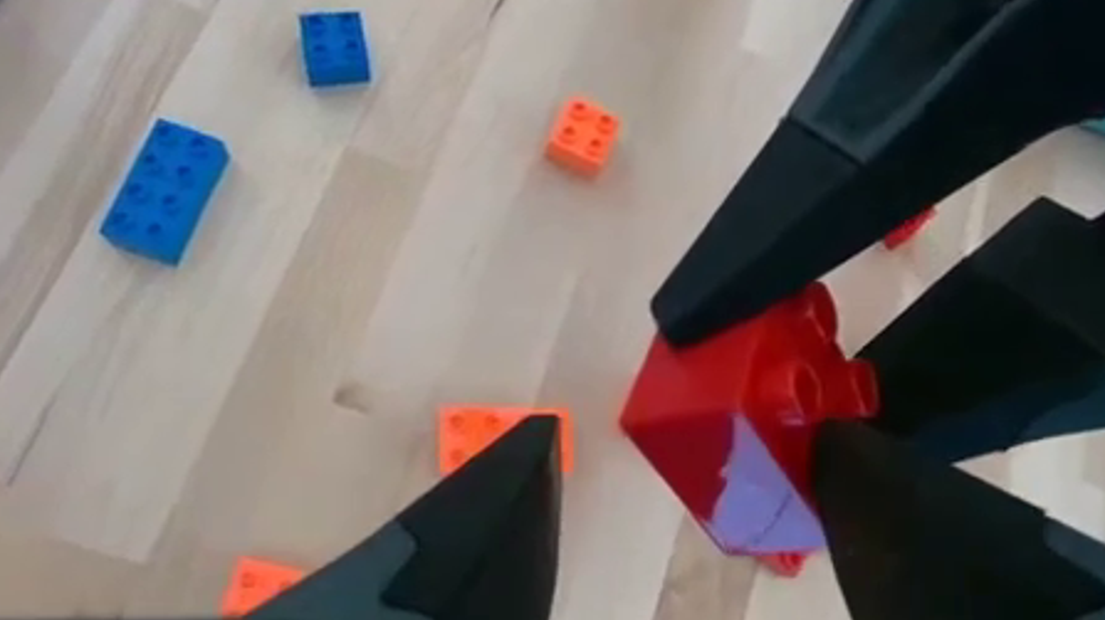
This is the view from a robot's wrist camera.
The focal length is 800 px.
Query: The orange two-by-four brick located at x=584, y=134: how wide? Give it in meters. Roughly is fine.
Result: 0.03 m
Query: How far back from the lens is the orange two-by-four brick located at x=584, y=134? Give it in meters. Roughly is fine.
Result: 0.45 m
